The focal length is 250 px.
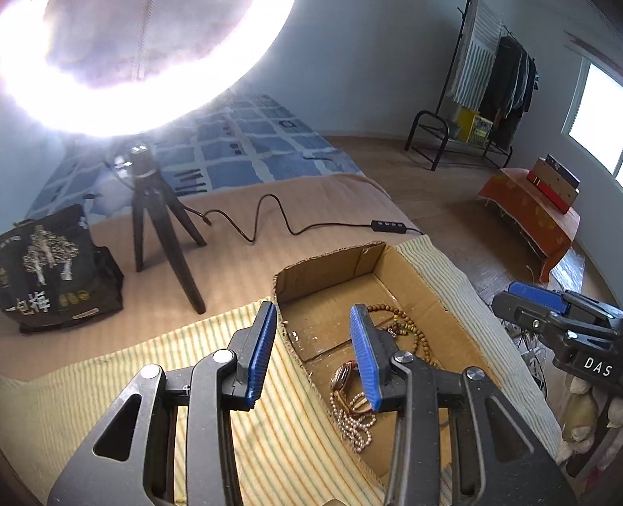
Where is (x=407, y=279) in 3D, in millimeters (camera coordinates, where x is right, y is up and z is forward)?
(123, -34, 298)

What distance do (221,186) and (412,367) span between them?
0.499 m

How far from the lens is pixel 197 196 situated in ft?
1.425

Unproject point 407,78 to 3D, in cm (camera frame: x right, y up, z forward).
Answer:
(74.4, 134.6, 146.2)

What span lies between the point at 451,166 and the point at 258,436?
7.099 ft

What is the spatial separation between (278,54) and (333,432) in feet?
5.292

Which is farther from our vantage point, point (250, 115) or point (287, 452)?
point (250, 115)

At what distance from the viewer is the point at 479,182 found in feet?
5.403

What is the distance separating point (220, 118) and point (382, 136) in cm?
145.7

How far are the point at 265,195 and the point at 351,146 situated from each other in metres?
1.343

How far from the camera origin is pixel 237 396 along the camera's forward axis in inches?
2.49

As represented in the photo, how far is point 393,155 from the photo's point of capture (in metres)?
1.608

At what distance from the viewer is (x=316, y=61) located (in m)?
1.198

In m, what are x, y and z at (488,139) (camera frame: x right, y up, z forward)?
(1.632, 1.039, 1.670)

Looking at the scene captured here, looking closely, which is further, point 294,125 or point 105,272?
point 294,125

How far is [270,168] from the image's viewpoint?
56.1 centimetres

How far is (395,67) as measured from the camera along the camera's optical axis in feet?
4.471

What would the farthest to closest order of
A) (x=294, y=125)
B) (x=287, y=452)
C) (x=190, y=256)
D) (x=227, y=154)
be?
1. (x=294, y=125)
2. (x=227, y=154)
3. (x=190, y=256)
4. (x=287, y=452)

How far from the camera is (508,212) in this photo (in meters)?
1.153

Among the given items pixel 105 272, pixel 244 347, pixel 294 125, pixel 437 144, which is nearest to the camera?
pixel 244 347

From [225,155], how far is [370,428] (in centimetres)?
64.5

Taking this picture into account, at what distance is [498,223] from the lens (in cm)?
122.8

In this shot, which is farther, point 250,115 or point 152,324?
point 250,115
